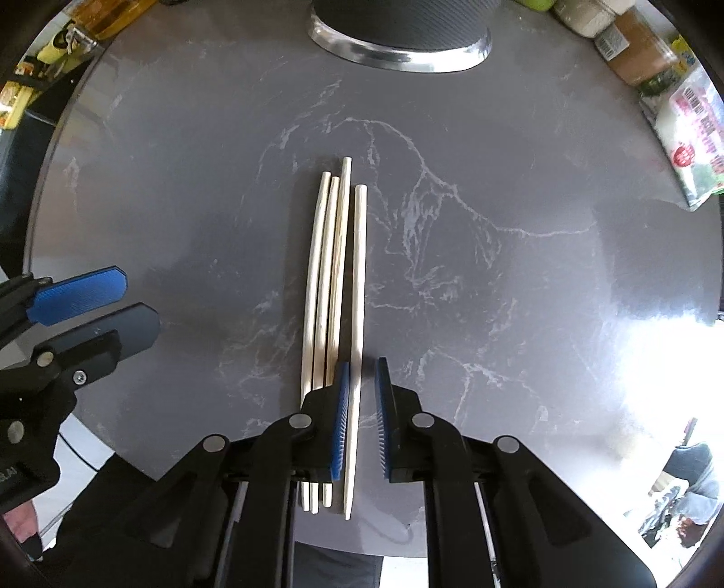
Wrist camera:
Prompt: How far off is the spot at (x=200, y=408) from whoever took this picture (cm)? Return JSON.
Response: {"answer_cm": 13.3}

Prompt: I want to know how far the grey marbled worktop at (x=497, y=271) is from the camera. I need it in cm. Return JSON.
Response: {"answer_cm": 12.1}

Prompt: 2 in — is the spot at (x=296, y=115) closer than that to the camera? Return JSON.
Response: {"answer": false}

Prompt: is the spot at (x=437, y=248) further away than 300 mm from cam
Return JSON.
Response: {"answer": false}

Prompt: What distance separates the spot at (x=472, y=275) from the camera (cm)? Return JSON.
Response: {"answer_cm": 12.1}

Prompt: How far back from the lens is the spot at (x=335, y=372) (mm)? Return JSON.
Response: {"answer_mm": 113}

